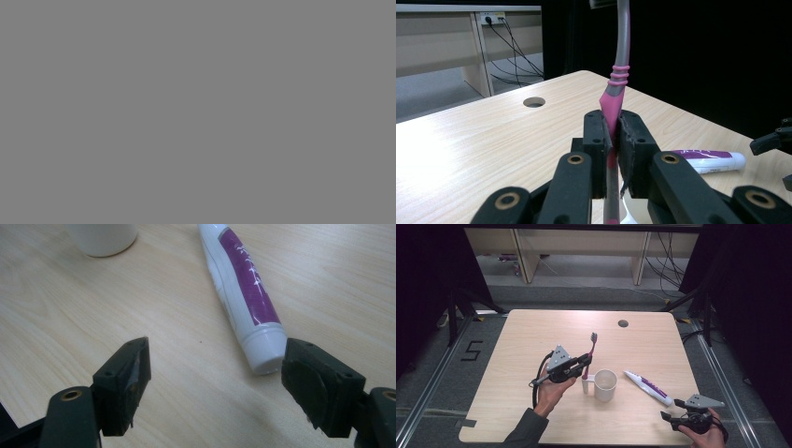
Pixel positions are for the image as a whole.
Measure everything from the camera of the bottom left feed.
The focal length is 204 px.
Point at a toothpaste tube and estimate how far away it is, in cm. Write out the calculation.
Position in the image: (243, 289)
Edges: (223, 304), (263, 286)
Apparent size = √((263 - 223)² + (304 - 286)²) = 44 px
Real size ≈ 3.0 cm
Depth = focal length × real size / apparent size = 204 × 3.0 / 44 = 13.9 cm
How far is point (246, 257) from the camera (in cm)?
15.5
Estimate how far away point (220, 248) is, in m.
0.173
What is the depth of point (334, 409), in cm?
6.6
